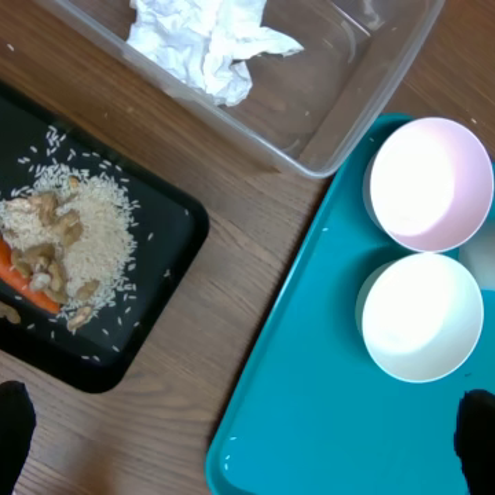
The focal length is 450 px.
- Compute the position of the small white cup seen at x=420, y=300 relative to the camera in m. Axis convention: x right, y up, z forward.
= 0.170, -0.051, 0.441
